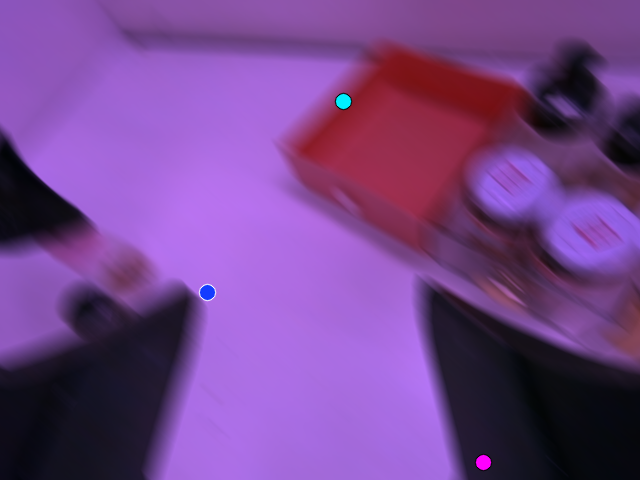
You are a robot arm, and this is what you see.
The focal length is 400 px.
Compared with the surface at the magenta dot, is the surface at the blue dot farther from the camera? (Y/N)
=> Y.
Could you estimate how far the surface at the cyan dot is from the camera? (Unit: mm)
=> 473
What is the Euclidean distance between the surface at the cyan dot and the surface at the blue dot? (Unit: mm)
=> 275
